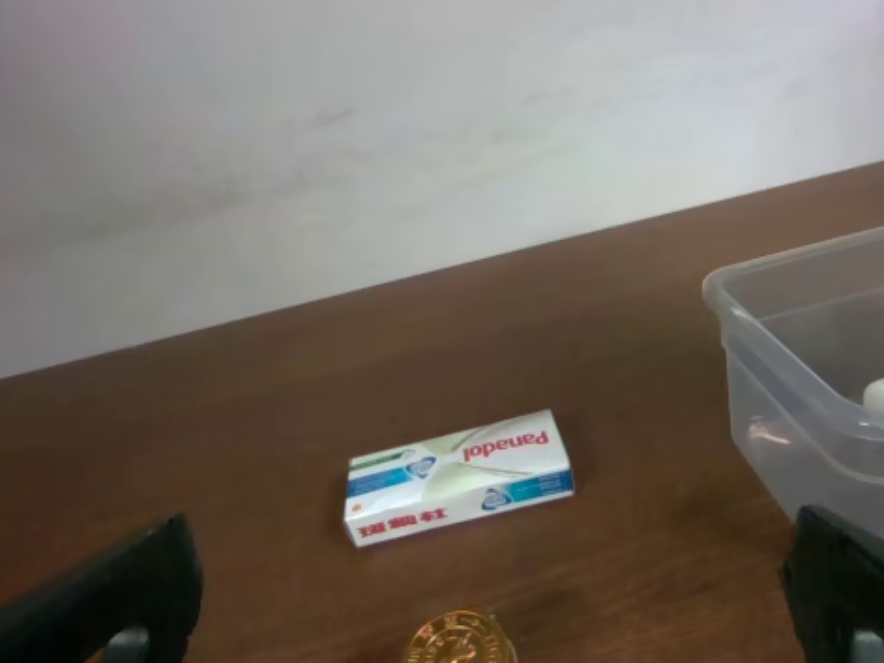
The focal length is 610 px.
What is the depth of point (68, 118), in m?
0.53
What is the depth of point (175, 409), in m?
0.51
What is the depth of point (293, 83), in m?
0.54
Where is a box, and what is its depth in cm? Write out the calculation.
Pixel: (482, 472)
Opposite edges: (344, 505), (565, 451)
Span in the image = sqrt((565 - 344)^2 + (505 - 451)^2) = 228 px
Physical span: about 12.2 cm
Depth = focal length * physical span / span in the image = 610 * 12.2 / 228 = 32.6 cm
